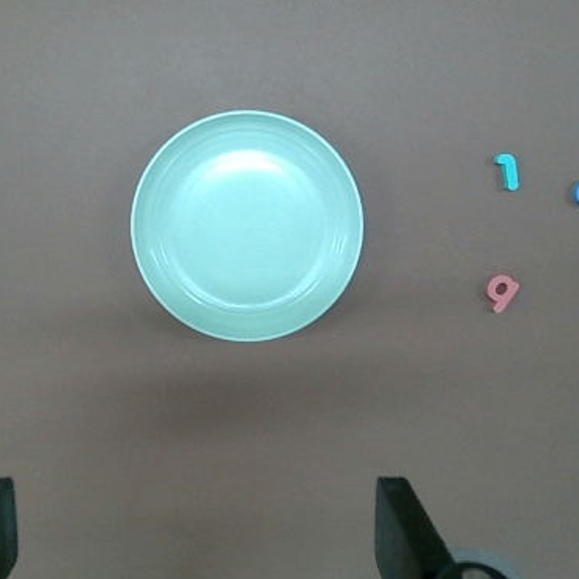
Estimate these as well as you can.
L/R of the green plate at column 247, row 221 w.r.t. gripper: right
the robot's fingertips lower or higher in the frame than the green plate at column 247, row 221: lower
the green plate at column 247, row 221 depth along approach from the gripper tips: 382 mm
